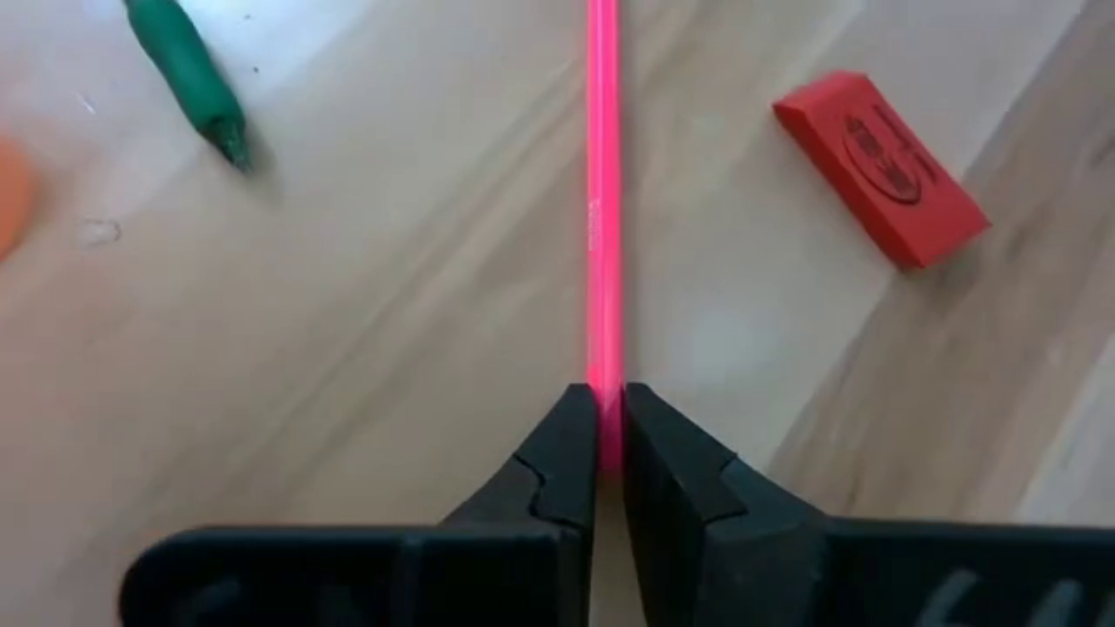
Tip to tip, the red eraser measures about 0.048m.
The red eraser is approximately 0.021m in width.
